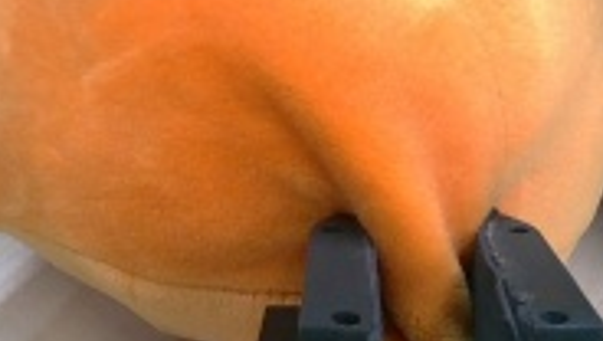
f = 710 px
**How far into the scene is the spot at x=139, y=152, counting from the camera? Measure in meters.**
It's 0.096 meters away.

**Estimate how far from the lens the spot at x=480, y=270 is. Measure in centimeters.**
About 9.0 centimeters.

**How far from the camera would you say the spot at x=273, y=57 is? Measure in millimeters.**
86 millimeters, roughly.

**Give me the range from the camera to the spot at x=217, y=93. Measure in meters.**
The spot at x=217, y=93 sits about 0.091 meters away.

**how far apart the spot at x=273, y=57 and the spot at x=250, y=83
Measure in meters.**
I'd say 0.005 meters.

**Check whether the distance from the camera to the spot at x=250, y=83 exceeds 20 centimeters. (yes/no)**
No.

